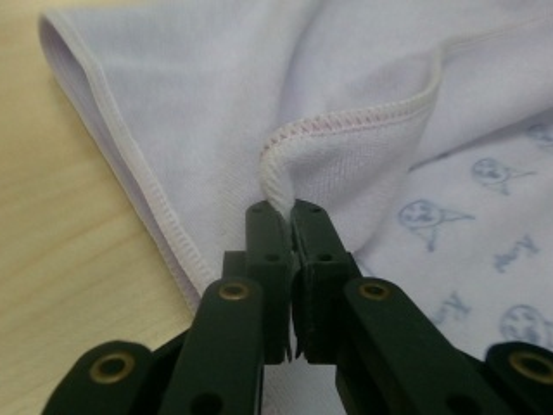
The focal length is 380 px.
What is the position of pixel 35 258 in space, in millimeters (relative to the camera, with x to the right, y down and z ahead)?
(-84, 18, 124)

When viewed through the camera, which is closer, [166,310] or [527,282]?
[166,310]

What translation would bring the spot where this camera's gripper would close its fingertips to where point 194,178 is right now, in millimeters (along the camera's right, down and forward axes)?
(-28, -17, 8)

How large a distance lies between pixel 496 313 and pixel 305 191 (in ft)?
0.278

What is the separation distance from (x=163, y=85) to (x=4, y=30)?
0.111 metres

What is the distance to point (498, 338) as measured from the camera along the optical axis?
132mm

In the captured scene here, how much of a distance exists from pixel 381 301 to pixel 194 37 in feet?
0.452

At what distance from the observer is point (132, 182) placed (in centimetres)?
12.8

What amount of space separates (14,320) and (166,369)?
83 millimetres

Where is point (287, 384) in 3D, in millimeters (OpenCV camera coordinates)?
(3, 46, 98)

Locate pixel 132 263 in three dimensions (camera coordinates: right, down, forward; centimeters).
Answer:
(-5.2, 2.0, 13.1)

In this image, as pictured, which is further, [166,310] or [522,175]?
[522,175]

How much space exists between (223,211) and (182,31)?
89 millimetres

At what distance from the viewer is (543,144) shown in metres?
0.202

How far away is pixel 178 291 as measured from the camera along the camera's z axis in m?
0.128

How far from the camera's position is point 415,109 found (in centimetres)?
13.5

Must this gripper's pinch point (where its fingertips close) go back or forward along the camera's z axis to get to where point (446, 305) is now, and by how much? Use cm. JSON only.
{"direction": "forward", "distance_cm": 2.3}

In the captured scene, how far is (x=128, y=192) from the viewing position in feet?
0.459

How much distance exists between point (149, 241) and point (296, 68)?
98mm

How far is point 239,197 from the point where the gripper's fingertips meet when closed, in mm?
17

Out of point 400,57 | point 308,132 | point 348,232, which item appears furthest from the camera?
point 400,57

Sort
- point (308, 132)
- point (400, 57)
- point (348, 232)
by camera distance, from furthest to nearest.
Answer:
1. point (400, 57)
2. point (348, 232)
3. point (308, 132)

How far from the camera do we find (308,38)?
176mm

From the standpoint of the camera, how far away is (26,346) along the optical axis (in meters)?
0.110

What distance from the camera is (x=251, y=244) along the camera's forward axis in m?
0.084

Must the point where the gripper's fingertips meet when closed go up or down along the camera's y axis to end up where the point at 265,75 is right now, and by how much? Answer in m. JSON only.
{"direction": "up", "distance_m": 0.061}

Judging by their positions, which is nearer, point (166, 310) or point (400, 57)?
point (166, 310)
